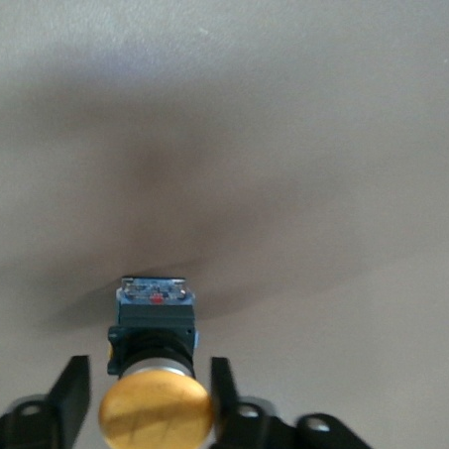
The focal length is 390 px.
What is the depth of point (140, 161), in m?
0.170
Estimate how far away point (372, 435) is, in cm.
25.7
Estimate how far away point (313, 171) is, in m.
0.180
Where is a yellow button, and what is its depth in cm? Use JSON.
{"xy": [157, 411], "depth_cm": 12.2}
